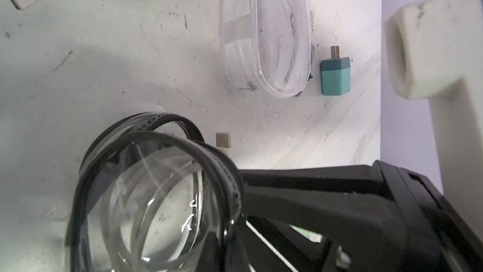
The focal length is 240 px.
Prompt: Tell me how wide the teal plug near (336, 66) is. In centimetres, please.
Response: 3.9

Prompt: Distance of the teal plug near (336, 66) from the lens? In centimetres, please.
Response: 32.0

